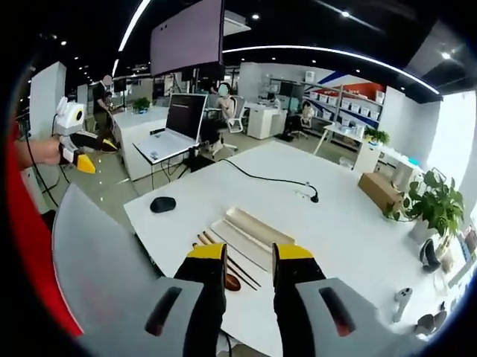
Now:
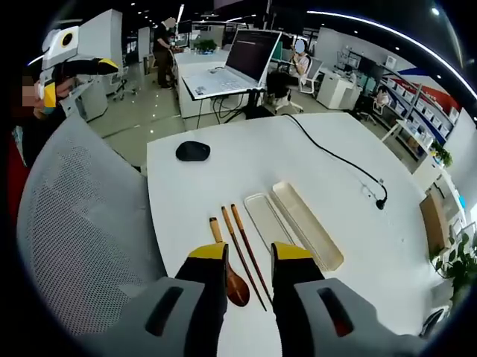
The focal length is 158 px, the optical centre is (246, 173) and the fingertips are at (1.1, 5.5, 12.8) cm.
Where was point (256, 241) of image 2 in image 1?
[229, 250]
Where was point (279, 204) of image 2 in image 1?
[235, 222]
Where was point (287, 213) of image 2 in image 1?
[243, 226]
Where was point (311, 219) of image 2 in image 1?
[261, 225]
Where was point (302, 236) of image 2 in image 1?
[259, 237]
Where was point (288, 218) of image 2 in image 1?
[245, 229]
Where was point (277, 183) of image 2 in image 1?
[228, 209]
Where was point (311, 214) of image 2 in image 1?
[260, 222]
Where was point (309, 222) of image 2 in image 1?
[261, 227]
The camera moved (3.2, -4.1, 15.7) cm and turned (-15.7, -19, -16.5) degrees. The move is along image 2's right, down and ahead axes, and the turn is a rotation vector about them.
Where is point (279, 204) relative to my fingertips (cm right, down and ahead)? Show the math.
Same point in image 1: (235, 222)
Lens distortion: small
Corrected for the turn = (235, 222) rotated by (15.7, 19, 16.5) degrees = (280, 181)
Parallax in y = 181 − 204 = -23 px
Pixels from centre = 181 − 173 = 8 px
Depth = (focal length × move down − pixels from centre × move ahead) ÷ parallax = (158 × (-4.1) − 8 × 15.7) ÷ (-23) = (-647.8 − 125.6) ÷ (-23) = -773.4 ÷ (-23) = 33.6 cm
Right of the camera ≈ 7.3 cm
Down from the camera ≈ 6.8 cm
Offset = (right, down, depth) − fingertips = (7.3, 6.8, 33.6) − (1.1, 5.5, 12.8) = (6.2, 1.3, 20.8) cm
Would the fingertips close on that exact spot? no
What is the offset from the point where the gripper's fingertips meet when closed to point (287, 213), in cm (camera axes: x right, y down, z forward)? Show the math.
Same point in image 1: (243, 226)
Lens distortion: small
Corrected for the turn = (243, 226) rotated by (15.7, 19, 16.5) degrees = (286, 187)
Parallax in y = 187 − 213 = -26 px
Pixels from centre = 187 − 173 = 14 px
Depth = (focal length × move down − pixels from centre × move ahead) ÷ parallax = (158 × (-4.1) − 14 × 15.7) ÷ (-26) = (-647.8 − 219.8) ÷ (-26) = -867.6 ÷ (-26) = 33.4 cm
Right of the camera ≈ 9.0 cm
Down from the camera ≈ 8.7 cm
Offset = (right, down, depth) − fingertips = (9.0, 8.7, 33.4) − (1.1, 5.5, 12.8) = (7.9, 3.2, 20.6) cm
Would the fingertips close on that exact spot? no
